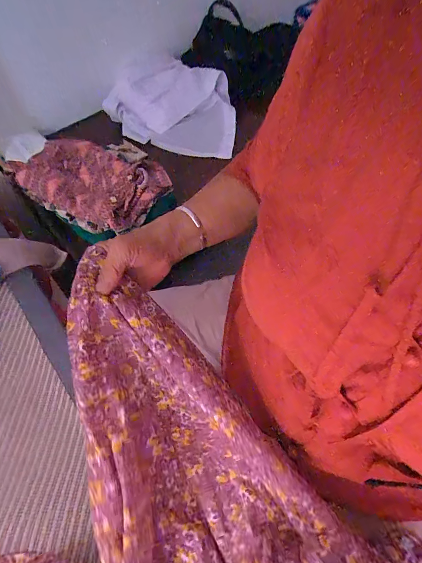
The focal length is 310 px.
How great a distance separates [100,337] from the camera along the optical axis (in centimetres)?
32.6

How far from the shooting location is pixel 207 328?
19.55 inches

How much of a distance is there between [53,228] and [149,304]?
1.139 ft

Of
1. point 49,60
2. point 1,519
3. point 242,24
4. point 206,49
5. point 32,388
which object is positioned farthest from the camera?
point 206,49

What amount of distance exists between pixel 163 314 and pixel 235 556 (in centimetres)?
27.3

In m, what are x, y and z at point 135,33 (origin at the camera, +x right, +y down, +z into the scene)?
(-0.121, -0.395, 0.495)

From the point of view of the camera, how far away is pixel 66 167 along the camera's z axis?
0.58 meters

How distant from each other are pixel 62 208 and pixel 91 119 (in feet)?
1.05

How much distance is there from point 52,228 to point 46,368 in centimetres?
27.8

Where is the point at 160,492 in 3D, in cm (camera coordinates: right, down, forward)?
(-5.8, 24.1, 35.3)

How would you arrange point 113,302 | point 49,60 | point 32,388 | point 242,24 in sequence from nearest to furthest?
point 113,302 → point 32,388 → point 49,60 → point 242,24

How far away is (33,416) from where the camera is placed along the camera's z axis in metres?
0.42

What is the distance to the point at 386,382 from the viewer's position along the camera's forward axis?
0.681 ft

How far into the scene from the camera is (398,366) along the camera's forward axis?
199 mm

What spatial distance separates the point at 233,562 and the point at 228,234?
372 millimetres

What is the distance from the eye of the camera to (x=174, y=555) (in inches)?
13.08

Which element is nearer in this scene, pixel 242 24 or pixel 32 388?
pixel 32 388

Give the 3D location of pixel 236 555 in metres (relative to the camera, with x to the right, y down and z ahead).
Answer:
(0.027, 0.296, 0.336)

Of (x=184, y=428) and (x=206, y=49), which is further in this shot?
(x=206, y=49)

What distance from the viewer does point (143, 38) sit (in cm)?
53.5

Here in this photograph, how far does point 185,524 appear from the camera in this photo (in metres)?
0.34

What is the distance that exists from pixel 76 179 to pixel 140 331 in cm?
40.3

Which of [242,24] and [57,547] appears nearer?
[57,547]
